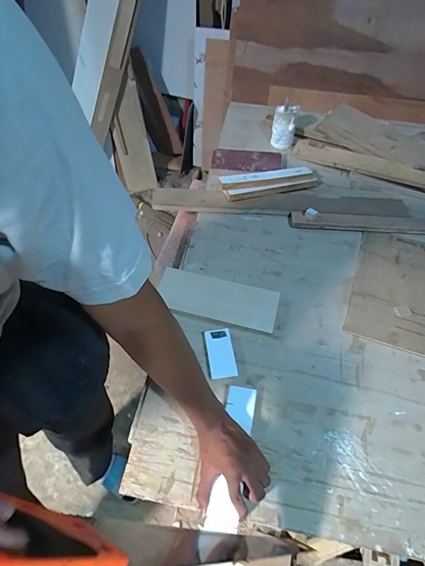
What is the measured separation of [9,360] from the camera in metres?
0.45

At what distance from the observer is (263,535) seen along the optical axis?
3.334ft

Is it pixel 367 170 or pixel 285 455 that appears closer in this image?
pixel 285 455

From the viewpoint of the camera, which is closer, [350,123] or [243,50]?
[350,123]

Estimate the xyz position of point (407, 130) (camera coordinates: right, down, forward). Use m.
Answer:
(0.590, -0.461, 1.046)

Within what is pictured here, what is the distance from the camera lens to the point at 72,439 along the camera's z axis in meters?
0.94

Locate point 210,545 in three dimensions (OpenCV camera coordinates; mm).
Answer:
(-3, 374, 494)

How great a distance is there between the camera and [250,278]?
0.75 m

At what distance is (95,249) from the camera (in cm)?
25.5

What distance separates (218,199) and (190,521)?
988 mm

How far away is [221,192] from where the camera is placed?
863 millimetres

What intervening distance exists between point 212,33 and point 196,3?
0.363ft

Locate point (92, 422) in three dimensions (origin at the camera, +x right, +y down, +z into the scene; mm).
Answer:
(-271, 316, 786)

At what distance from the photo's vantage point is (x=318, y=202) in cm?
86.0

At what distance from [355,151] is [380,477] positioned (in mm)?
775

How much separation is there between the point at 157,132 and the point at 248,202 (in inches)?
45.62

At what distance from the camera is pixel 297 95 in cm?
134.0

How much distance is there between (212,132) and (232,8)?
44.2 cm

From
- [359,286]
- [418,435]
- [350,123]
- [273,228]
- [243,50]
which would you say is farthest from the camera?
[243,50]

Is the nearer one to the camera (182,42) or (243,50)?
(243,50)

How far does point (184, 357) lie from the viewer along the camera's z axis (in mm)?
418

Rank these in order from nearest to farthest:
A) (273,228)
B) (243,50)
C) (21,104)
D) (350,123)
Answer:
(21,104) → (273,228) → (350,123) → (243,50)

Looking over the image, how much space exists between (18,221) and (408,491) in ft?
2.11
